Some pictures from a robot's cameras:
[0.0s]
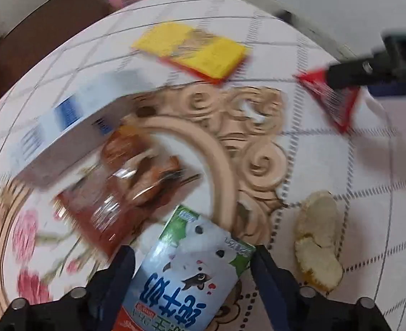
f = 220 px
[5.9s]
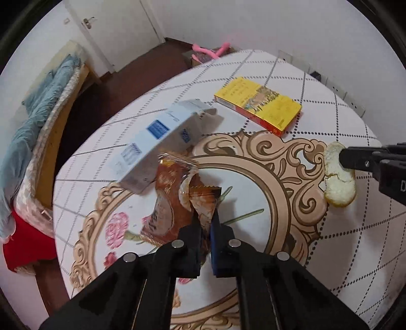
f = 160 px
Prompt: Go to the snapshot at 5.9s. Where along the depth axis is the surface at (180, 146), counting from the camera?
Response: 169 mm.

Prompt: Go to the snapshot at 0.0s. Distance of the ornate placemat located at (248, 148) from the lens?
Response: 162 mm.

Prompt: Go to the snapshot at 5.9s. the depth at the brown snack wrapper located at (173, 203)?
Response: 130 mm.

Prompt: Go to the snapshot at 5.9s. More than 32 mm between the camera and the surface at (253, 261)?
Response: Yes.

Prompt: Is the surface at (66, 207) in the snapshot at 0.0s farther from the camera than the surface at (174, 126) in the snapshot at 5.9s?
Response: No.

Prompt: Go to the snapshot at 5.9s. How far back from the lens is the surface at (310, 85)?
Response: 181 mm.

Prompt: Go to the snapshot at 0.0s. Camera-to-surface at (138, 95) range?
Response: 172 mm.

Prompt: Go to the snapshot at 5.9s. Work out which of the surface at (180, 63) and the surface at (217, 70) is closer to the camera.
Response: The surface at (217, 70).

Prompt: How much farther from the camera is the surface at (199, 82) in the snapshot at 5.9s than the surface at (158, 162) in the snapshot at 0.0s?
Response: 85 mm.

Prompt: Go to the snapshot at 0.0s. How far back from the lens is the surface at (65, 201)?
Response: 130 mm.

